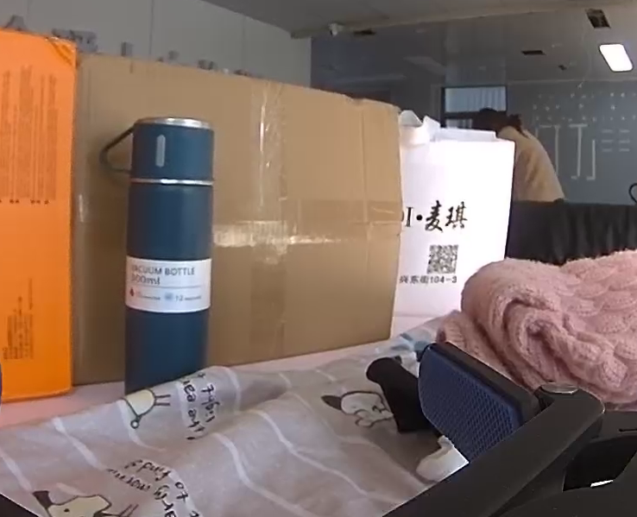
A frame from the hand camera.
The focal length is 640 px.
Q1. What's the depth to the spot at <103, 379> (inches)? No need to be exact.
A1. Around 20 inches.

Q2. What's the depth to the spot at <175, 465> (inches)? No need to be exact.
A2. Around 12 inches.

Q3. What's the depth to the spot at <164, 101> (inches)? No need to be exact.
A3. Around 21 inches.

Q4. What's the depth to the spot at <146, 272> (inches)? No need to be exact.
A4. Around 18 inches.

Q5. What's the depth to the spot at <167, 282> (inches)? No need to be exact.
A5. Around 19 inches.

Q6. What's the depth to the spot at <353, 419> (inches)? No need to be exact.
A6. Around 17 inches.

